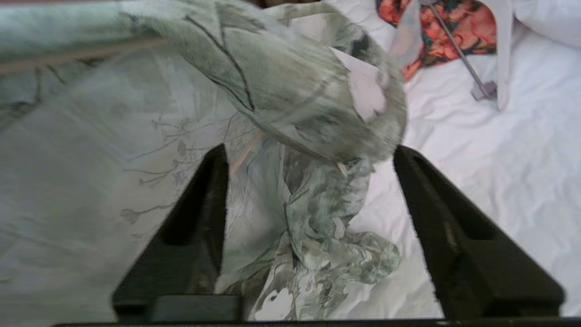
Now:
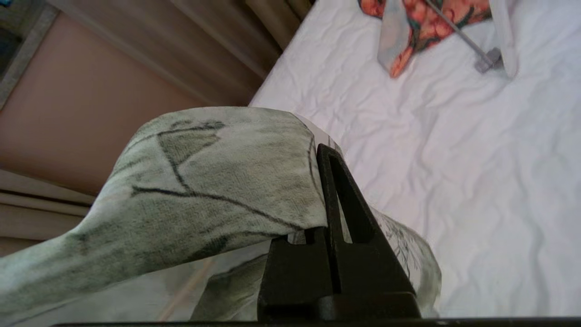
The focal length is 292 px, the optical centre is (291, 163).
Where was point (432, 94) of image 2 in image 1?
[430, 108]
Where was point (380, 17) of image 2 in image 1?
[395, 25]
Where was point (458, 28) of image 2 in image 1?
[463, 54]
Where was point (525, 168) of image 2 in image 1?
[499, 190]
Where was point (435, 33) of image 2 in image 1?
[443, 54]
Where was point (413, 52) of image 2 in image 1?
[420, 65]
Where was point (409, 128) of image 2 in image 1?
[405, 134]
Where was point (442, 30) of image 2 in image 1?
[450, 52]
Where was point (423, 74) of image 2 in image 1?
[425, 88]
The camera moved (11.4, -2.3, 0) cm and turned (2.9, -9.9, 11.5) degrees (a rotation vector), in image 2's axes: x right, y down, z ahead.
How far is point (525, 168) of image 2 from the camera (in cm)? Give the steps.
In image 1: (499, 190)
Lens distortion: small
Without the rotation = (499, 190) rotated by (-2.9, 9.9, -11.5) degrees = (590, 156)
Shift in x = 590 - 525 = 65 px
Pixels from centre = 590 - 291 = 299 px
Depth = (focal length * move right - pixels from centre * move ahead) / shift = (292 * 11.4 - 299 * 0) / 65 = (3328.8 - 0) / 65 = 3328.8 / 65 = 51.2 cm
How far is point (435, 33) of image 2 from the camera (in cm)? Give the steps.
In image 1: (443, 54)
Lens distortion: small
Without the rotation = (443, 54) rotated by (-2.9, 9.9, -11.5) degrees = (483, 24)
Shift in x = 483 - 435 = 48 px
Pixels from centre = 483 - 291 = 192 px
Depth = (focal length * move right - pixels from centre * move ahead) / shift = (292 * 11.4 - 192 * 0) / 48 = (3328.8 - 0) / 48 = 3328.8 / 48 = 69.4 cm
